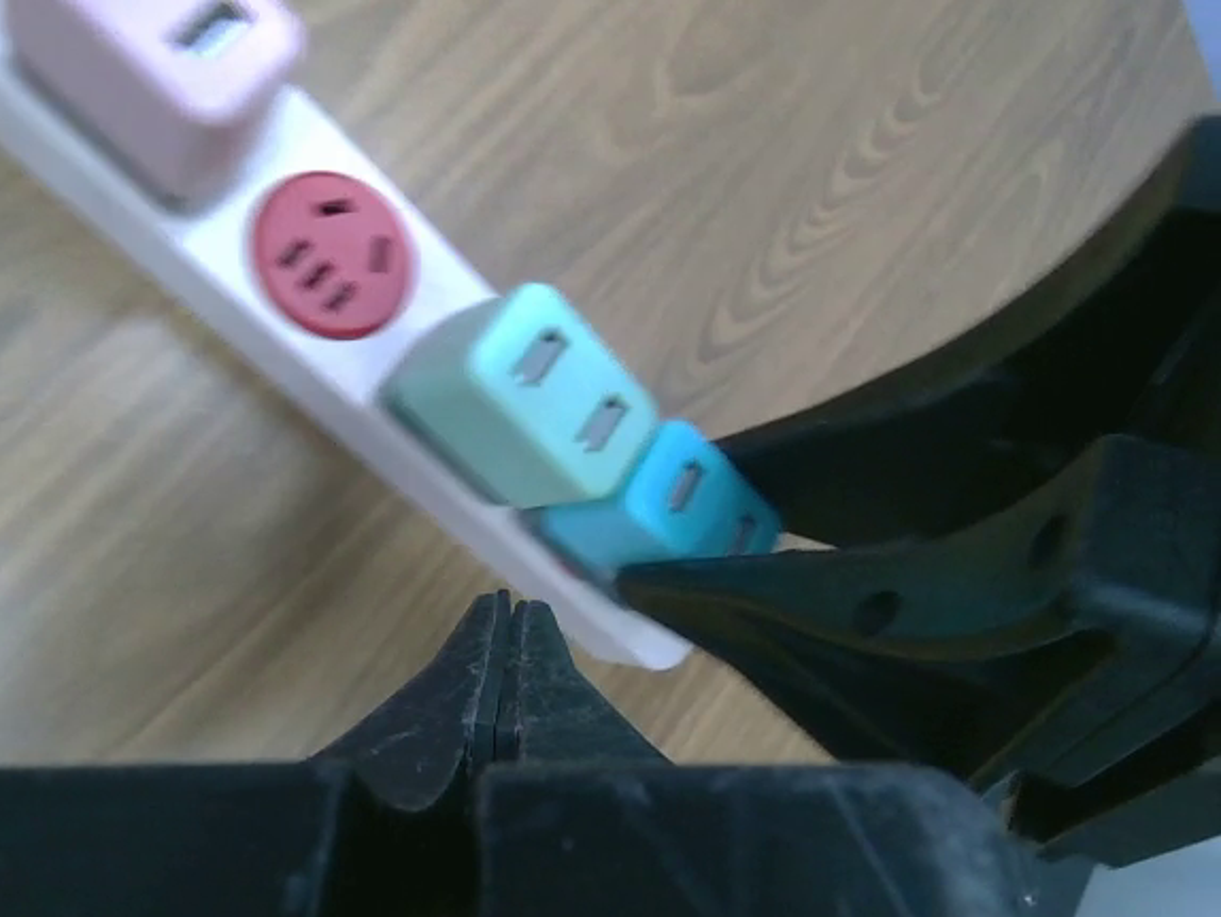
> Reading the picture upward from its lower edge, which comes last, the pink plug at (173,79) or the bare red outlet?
the pink plug
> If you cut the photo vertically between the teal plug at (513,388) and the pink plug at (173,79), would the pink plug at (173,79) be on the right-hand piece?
no
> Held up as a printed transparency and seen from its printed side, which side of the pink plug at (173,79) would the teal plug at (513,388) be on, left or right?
right
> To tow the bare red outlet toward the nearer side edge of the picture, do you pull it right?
no
